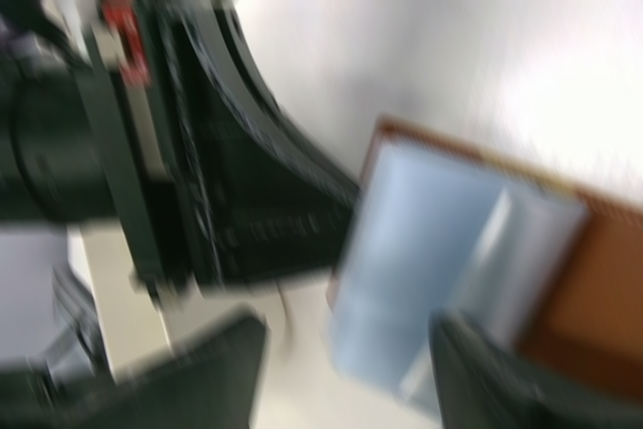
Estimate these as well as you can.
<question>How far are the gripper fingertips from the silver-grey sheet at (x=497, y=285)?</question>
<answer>Approx. 5.2 cm</answer>
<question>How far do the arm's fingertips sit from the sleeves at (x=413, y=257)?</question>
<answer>Approx. 3.4 cm</answer>
